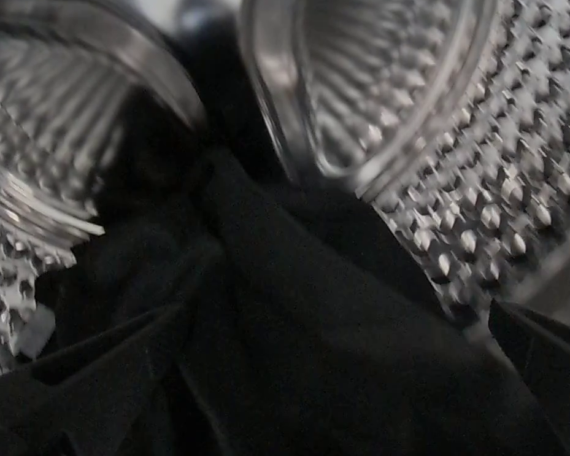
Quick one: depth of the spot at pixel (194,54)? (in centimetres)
Somewhere near 18 centimetres.
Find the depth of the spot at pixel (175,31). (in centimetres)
About 17 centimetres.
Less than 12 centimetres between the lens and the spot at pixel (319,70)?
No.
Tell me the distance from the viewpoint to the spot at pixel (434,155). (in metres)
Estimated at 0.27 metres.
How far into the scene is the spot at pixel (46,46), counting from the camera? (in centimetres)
About 17 centimetres.
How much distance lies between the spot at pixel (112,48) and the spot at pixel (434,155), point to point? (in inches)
Straight line: 11 inches.
